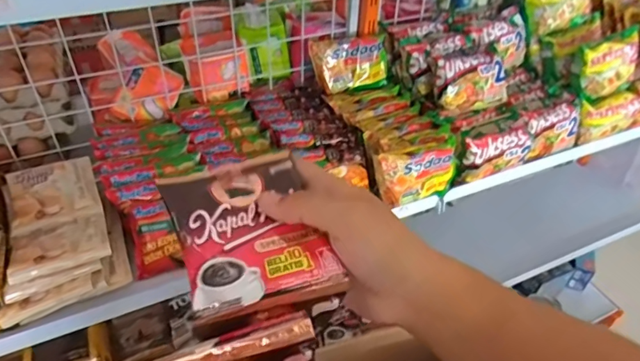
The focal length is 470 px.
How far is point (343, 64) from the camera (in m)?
0.852
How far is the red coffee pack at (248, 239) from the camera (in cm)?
27.8
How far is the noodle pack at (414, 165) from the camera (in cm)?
75.3
